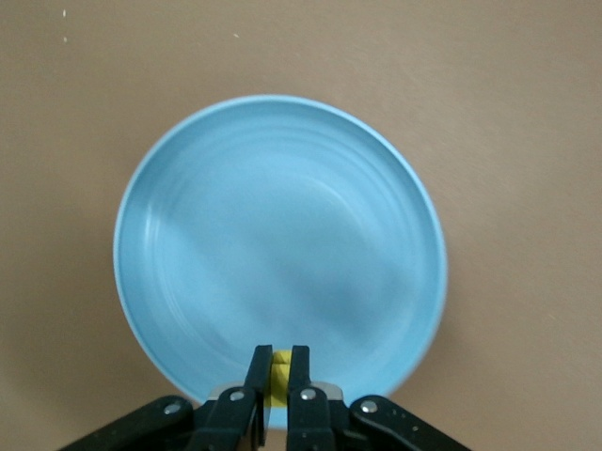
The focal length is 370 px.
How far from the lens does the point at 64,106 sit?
24.2 centimetres

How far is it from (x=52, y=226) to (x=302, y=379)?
22.5cm

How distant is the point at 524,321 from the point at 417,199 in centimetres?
10.4

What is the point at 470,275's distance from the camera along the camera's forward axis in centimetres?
22.1

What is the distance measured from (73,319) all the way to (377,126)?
253 mm

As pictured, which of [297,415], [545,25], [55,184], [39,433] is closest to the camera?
[297,415]

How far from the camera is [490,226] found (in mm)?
216

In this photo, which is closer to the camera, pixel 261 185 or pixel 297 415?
pixel 297 415

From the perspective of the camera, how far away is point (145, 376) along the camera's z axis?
0.867 feet

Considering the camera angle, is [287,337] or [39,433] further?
[39,433]

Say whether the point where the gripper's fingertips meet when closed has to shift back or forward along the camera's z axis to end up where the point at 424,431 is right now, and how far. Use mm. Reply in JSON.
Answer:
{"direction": "back", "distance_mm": 66}

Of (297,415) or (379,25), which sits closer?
(297,415)

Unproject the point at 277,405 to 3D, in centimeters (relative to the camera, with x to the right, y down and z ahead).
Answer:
(-1.1, 7.2, 14.8)

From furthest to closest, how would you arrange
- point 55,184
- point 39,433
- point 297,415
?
point 39,433 > point 55,184 > point 297,415

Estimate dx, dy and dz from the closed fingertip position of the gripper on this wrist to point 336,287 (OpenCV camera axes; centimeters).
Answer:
(3.1, -2.6, 6.4)

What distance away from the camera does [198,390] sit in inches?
9.12

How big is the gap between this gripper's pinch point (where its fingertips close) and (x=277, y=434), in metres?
0.124

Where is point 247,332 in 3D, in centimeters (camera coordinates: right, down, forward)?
(-3.7, 6.8, 24.1)

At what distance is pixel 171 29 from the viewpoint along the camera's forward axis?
0.737 ft

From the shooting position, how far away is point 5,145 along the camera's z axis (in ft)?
0.828

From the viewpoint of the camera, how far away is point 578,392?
22.2 centimetres

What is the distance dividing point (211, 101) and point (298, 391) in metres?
0.181

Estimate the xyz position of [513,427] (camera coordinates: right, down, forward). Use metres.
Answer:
(0.134, 0.127, 0.231)

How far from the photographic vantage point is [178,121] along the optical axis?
23.3cm

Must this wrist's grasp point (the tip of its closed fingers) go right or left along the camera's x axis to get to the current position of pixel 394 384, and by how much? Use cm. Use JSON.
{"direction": "right", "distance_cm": 6.2}

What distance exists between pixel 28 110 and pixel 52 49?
44 mm
